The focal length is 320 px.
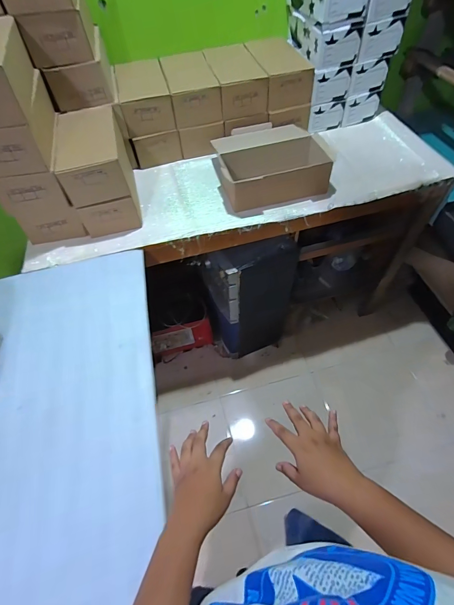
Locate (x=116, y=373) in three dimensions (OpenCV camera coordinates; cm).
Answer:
(-21.4, 13.8, 61.7)

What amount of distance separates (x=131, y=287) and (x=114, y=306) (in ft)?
0.191

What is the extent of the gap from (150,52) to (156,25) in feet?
0.243

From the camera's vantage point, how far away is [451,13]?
1.101 meters

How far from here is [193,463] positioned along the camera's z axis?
1.423 feet

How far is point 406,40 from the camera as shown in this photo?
1.202 metres

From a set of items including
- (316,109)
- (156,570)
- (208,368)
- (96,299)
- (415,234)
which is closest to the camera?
(156,570)

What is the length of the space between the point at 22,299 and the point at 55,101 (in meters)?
0.525

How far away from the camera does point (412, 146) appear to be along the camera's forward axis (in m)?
0.977

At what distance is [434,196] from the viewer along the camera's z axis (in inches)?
37.91

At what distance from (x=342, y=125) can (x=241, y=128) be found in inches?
14.40

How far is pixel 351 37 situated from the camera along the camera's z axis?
0.882m

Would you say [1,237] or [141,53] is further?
[1,237]

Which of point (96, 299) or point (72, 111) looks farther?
point (72, 111)

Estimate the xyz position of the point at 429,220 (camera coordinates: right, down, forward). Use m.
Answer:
(0.676, -0.274, 1.064)

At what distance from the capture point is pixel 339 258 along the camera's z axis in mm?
1327

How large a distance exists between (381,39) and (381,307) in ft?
3.474

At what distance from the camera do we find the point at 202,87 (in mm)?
891

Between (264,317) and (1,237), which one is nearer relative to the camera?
(264,317)

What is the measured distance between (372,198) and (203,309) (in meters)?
0.727

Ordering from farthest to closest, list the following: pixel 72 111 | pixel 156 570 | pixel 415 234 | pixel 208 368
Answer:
pixel 208 368 → pixel 415 234 → pixel 72 111 → pixel 156 570

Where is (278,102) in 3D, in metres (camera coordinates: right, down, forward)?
(0.156, -0.609, 0.973)

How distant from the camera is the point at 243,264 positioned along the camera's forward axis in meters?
0.953
